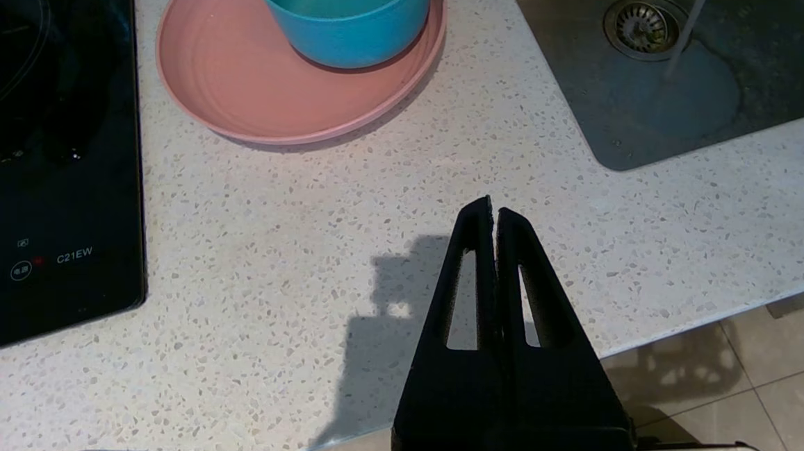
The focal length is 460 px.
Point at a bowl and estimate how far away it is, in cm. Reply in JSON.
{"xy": [350, 21], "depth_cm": 27.6}
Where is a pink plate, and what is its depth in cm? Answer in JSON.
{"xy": [269, 98], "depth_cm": 31.4}
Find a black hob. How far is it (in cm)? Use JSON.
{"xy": [72, 250], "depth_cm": 27.6}
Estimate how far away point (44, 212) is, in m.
0.286
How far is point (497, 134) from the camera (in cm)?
29.5
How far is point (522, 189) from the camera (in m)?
0.280
